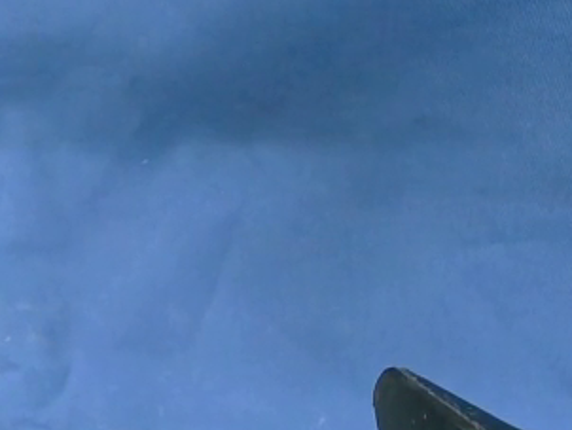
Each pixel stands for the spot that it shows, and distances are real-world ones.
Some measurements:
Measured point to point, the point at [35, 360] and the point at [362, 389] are 0.11 meters apart.
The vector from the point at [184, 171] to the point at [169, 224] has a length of 0.02 meters.
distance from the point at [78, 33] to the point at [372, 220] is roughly 0.09 meters
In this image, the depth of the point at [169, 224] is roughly 0.21 meters.
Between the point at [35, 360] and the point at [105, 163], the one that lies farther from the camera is the point at [35, 360].
